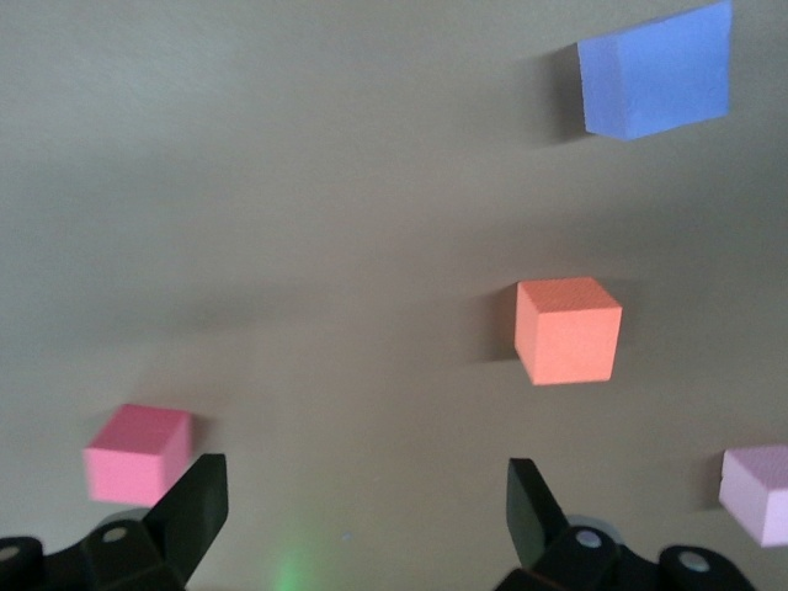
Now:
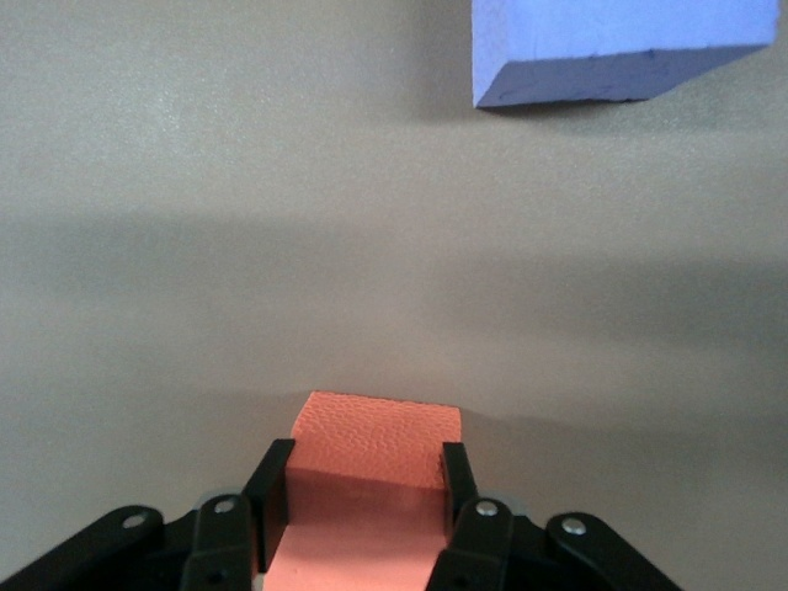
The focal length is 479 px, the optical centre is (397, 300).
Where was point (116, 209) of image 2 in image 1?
[407, 220]
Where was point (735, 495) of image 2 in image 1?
[723, 289]
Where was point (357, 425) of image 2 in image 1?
[555, 295]
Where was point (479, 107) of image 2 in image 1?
[588, 132]
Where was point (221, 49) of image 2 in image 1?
[455, 131]
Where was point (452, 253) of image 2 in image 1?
[579, 205]
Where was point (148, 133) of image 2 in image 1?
[421, 179]
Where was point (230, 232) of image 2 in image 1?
[468, 218]
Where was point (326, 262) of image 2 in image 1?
[518, 223]
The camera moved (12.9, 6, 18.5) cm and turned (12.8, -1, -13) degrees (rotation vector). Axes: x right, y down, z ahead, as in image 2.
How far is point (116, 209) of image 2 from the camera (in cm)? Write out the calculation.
Same point in image 1: (407, 220)
Lens distortion: small
Corrected for the turn = (407, 220) rotated by (-12.8, 1, 13) degrees = (421, 332)
Disparity in x = 421 - 116 = 305 px
Pixels from centre = 421 - 397 = 24 px
Depth = (focal length * move right - pixels from centre * move ahead) / disparity = (479 * 12.9 - 24 * 18.5) / 305 = (6179.1 - 444) / 305 = 5735.1 / 305 = 18.8 cm
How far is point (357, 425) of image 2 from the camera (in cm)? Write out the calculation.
Same point in image 1: (555, 295)
Lens distortion: small
Corrected for the turn = (555, 295) rotated by (-12.8, 1, 13) degrees = (554, 442)
Disparity in x = 554 - 357 = 197 px
Pixels from centre = 554 - 397 = 157 px
Depth = (focal length * move right - pixels from centre * move ahead) / disparity = (479 * 12.9 - 157 * 18.5) / 197 = (6179.1 - 2904.5) / 197 = 3274.6 / 197 = 16.6 cm
